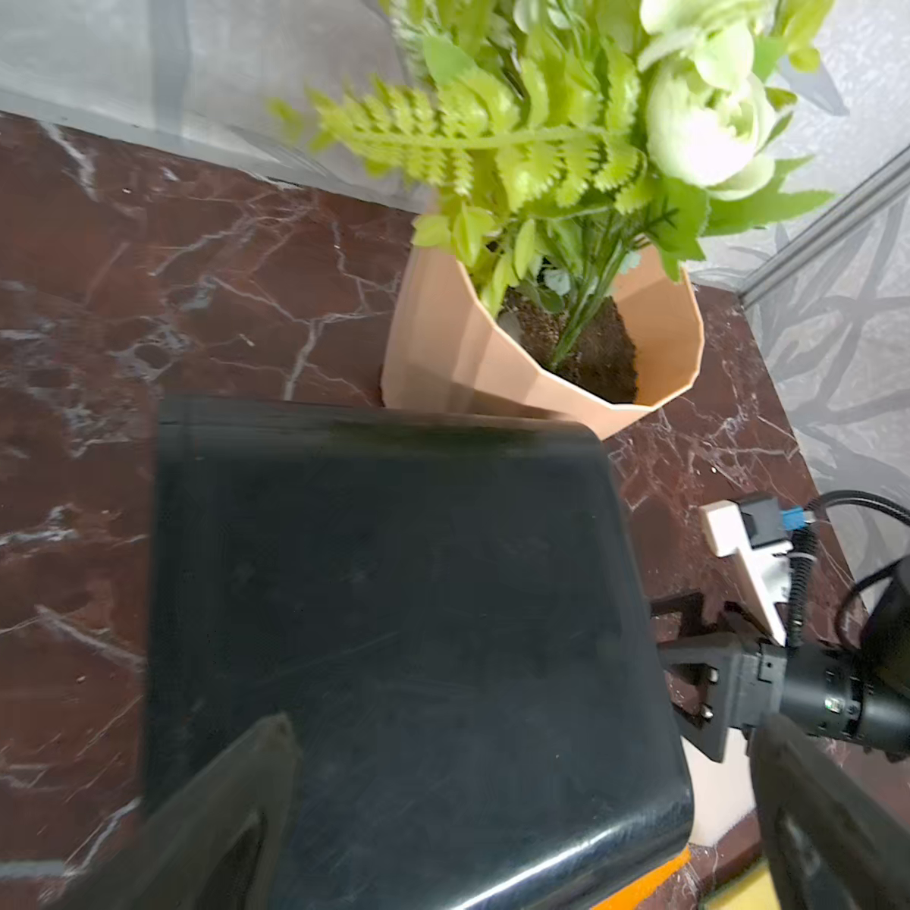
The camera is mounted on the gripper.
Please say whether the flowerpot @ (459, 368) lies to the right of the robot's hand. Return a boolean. false
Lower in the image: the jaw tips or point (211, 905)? point (211, 905)
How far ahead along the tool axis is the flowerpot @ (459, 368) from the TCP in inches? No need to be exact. 9 in
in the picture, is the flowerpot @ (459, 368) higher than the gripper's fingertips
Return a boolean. true
